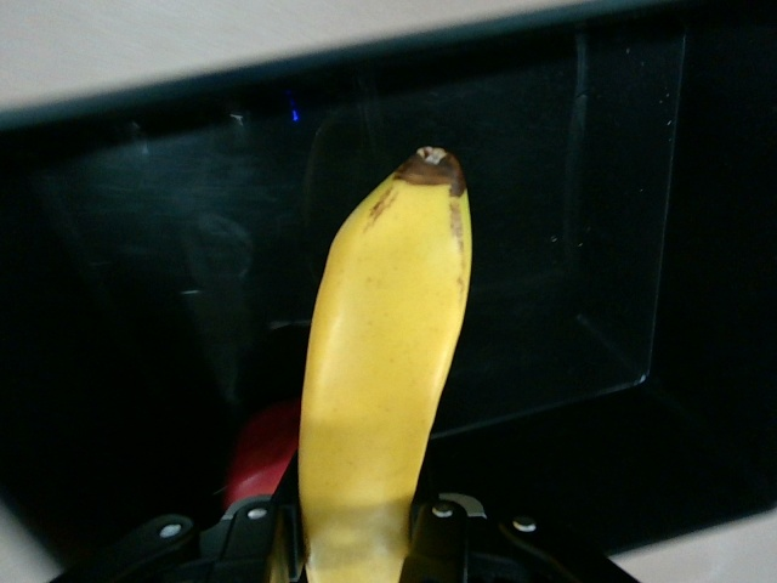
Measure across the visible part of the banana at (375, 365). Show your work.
Physical span ≈ 3.3 cm
Endpoints: (308, 352), (445, 379)
Apparent span = √((445 − 308)² + (379 − 352)²) = 140 px
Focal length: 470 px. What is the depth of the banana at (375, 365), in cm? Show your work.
Depth = focal length × physical span ÷ apparent span = 470 × 3.3 ÷ 140 = 11.1 cm
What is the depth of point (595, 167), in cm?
24.3
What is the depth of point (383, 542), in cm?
12.4
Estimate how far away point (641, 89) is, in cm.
23.0
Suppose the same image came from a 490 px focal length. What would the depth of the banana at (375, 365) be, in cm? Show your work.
Depth = focal length × physical span ÷ apparent span = 490 × 3.3 ÷ 140 = 11.6 cm
